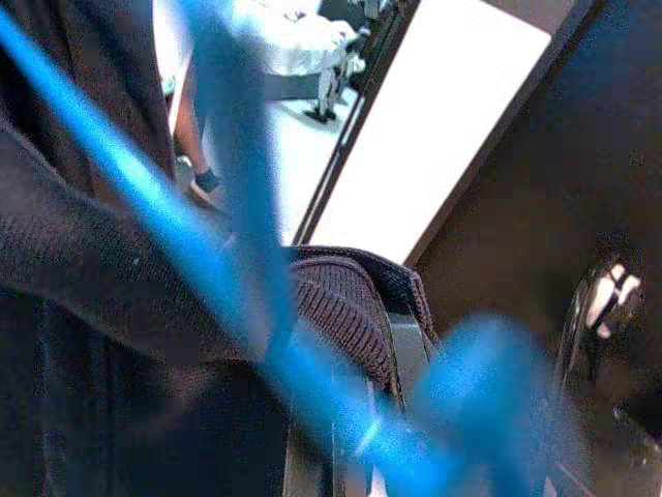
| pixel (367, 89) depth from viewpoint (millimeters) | 1108 |
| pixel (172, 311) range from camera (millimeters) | 67 |
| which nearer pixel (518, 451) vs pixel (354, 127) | pixel (518, 451) |
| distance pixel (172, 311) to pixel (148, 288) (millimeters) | 5 |
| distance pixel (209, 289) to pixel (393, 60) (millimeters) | 1117 |
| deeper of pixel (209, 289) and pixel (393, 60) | pixel (393, 60) |
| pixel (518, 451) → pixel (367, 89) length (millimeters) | 1141 |
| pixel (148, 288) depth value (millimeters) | 67 |
